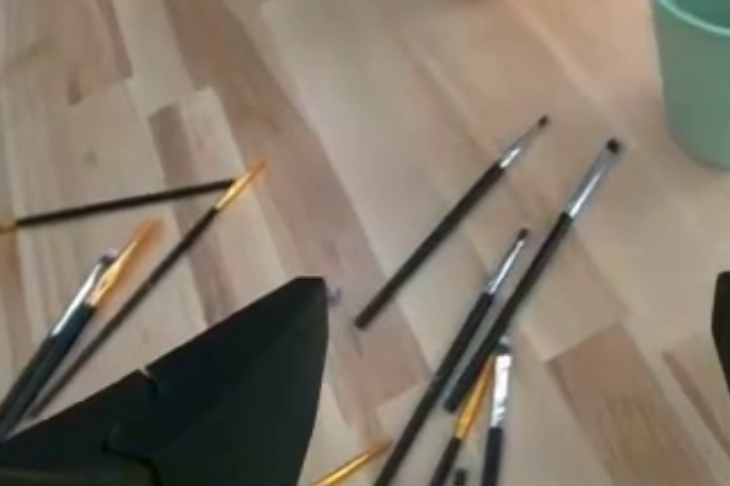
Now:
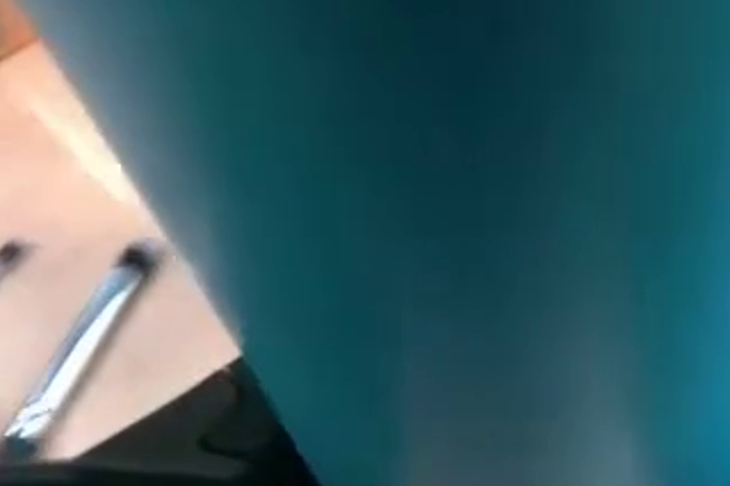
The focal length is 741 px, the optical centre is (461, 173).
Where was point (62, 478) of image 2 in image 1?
on the gripper
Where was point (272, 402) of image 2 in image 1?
on the gripper
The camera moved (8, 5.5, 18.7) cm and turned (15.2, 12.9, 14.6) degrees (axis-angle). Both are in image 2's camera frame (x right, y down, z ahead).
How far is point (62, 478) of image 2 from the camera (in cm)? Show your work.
Match in image 1: it moves with the camera, so can't triangulate
Depth ≈ 3.4 cm
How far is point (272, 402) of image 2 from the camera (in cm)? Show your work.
Match in image 1: it moves with the camera, so can't triangulate
Depth ≈ 6.5 cm
